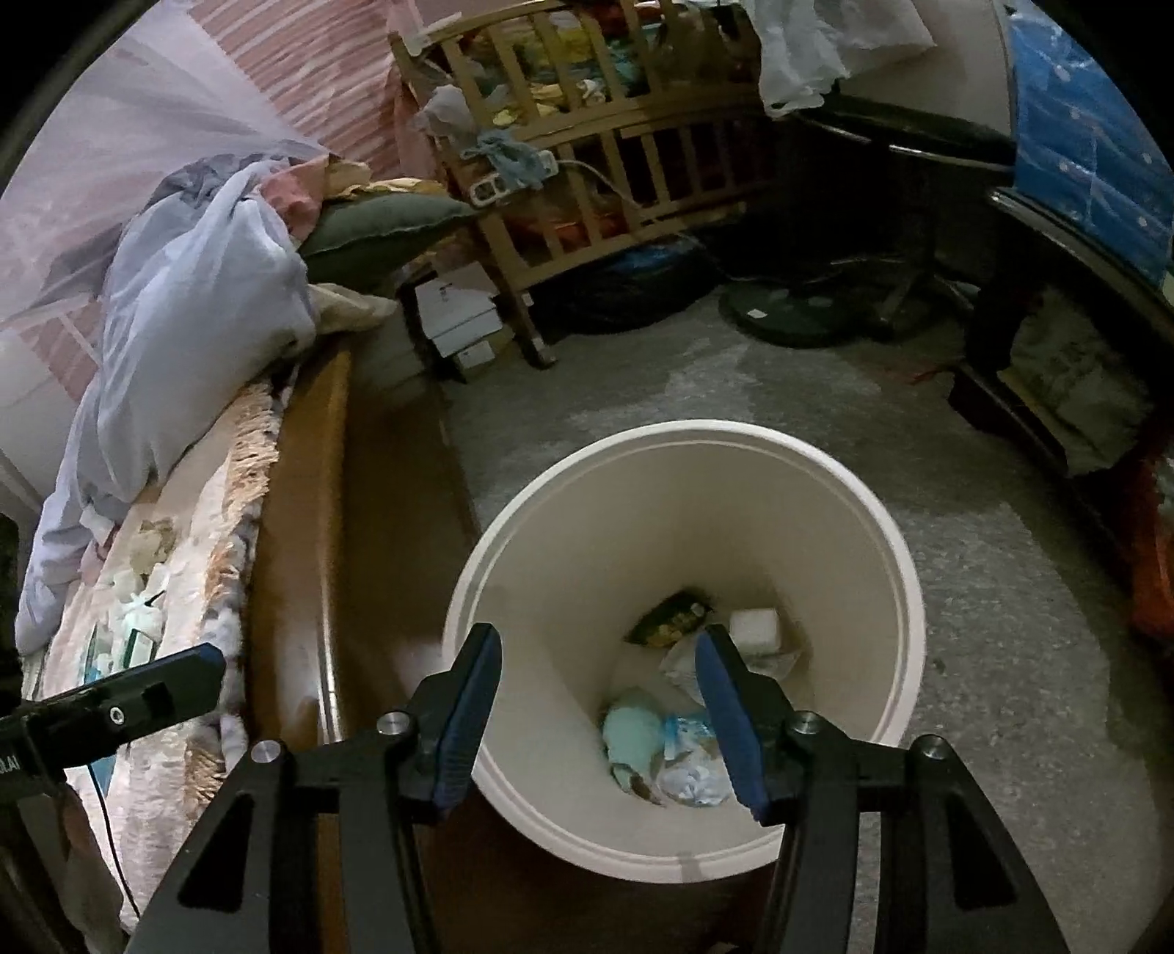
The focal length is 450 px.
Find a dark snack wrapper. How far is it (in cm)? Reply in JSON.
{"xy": [672, 617], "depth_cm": 44.4}
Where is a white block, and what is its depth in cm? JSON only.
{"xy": [756, 628], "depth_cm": 39.1}
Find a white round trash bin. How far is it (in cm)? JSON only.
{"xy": [888, 588], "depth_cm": 19.9}
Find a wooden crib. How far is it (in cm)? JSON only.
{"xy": [588, 147], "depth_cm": 66.7}
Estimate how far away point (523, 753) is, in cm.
24.3
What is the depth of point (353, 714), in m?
0.16
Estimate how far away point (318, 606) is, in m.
0.18
